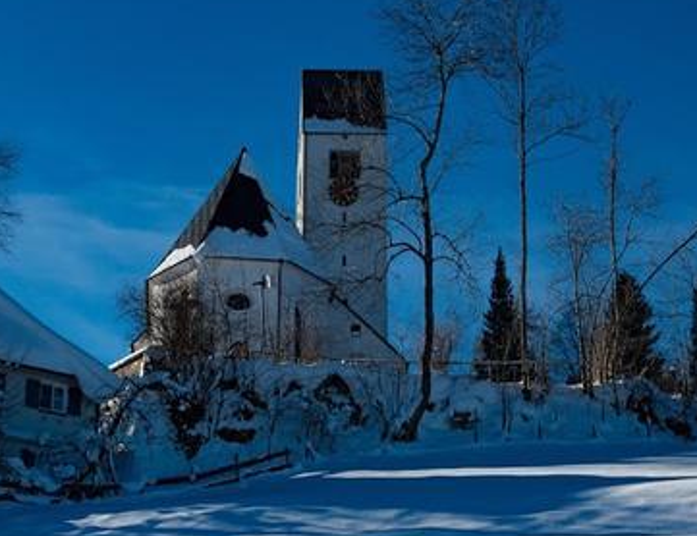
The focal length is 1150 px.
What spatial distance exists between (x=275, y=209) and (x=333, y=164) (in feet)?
24.5

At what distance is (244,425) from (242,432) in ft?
0.82

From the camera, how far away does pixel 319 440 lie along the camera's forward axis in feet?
91.7

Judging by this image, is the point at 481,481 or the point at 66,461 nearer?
the point at 481,481

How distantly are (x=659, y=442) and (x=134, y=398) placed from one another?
39.6 ft

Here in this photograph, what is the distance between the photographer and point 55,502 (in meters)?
21.0

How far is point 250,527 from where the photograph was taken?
588 inches

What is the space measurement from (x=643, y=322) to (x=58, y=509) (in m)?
30.3

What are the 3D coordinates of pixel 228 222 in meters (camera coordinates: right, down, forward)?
(-4.73, -1.78, 45.19)

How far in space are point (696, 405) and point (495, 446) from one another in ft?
26.7

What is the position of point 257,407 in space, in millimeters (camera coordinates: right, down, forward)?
(-2340, 3607, 29356)

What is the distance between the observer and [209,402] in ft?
94.0

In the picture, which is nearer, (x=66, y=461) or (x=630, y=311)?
(x=66, y=461)

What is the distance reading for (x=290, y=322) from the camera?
43207 millimetres

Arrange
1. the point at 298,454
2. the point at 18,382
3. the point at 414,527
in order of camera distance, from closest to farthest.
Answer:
the point at 414,527 < the point at 298,454 < the point at 18,382

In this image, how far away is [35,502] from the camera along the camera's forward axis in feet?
68.3

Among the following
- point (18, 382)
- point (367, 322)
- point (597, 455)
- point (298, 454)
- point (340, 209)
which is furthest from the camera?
point (340, 209)

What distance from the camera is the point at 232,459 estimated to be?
88.8ft

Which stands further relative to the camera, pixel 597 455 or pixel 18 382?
pixel 18 382

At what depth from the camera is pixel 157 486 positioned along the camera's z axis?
21.6 meters

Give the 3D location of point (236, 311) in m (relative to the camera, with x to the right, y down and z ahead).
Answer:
(-4.20, 1.63, 42.80)

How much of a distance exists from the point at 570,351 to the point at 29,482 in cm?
2884

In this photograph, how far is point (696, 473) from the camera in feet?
52.6
